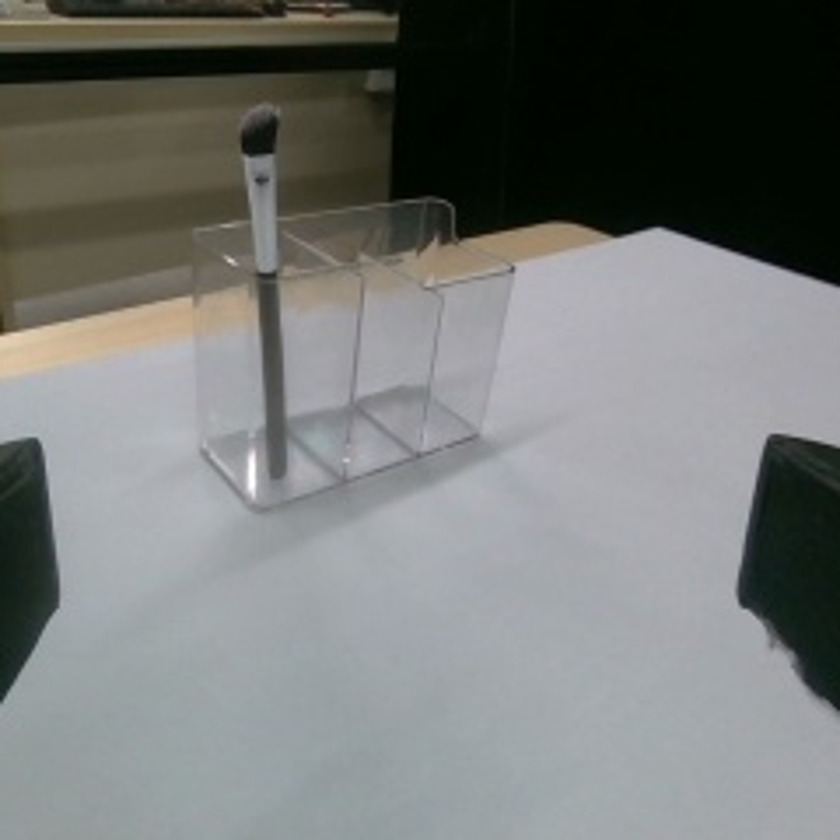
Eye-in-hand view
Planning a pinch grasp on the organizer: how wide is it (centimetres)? 13.0
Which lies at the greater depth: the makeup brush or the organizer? organizer
